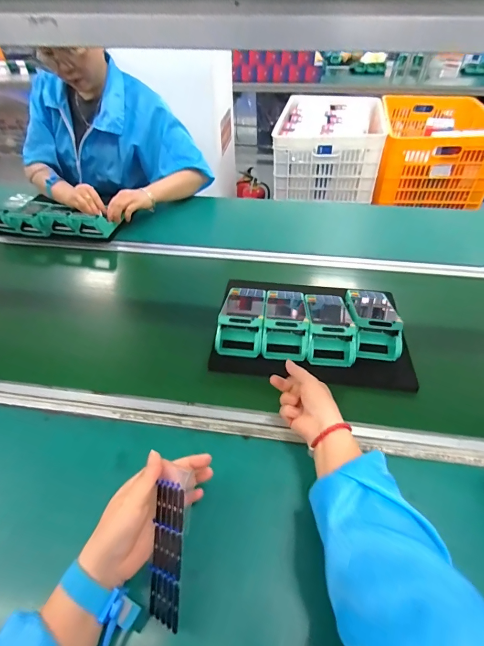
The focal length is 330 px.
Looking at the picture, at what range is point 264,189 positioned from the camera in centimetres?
192.0

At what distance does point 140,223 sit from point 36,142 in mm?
447

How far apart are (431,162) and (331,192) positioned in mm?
460

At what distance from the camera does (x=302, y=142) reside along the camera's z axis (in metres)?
1.454

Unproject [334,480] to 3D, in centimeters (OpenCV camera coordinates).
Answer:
(9.3, 15.8, 33.3)

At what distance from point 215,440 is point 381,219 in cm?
144.4

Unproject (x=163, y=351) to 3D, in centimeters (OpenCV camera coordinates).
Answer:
(-16.8, 6.1, 71.7)

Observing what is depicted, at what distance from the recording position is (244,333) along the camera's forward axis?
22.42 inches

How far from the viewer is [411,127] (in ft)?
6.558

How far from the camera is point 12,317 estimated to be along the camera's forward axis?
0.974 meters

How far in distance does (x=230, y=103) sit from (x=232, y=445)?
1.918m

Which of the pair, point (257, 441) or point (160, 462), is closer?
point (160, 462)

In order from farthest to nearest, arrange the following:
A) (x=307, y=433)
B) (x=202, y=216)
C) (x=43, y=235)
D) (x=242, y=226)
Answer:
1. (x=242, y=226)
2. (x=202, y=216)
3. (x=43, y=235)
4. (x=307, y=433)

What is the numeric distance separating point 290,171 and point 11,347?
1294mm

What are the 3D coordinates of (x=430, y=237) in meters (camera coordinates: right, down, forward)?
(0.843, -0.382, 1.490)

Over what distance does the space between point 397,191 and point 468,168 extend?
29.5 cm

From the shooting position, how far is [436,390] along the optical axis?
964mm

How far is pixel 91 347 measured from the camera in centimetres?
110.1

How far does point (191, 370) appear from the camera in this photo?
0.723 meters

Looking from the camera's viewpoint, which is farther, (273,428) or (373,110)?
(373,110)

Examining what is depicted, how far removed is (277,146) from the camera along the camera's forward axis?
147.2 centimetres

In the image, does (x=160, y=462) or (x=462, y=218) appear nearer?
(x=160, y=462)

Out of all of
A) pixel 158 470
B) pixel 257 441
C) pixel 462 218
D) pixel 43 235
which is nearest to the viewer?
pixel 158 470
